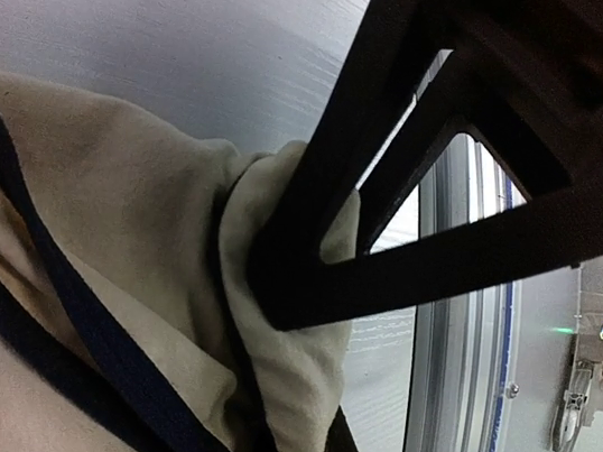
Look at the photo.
### As seen in the photo, which lies farther from the camera: point column 121, row 435 or point column 470, row 389?
point column 470, row 389

### Range to point column 201, row 112 (mm)? No need to be exact.
89mm

### Give the 3D distance separating point column 501, row 234 and point column 121, row 435. Give it in mm. No need to be exact.
79mm

### Point column 501, row 234 and point column 209, row 93: which one is nearer to the camera?
point column 501, row 234

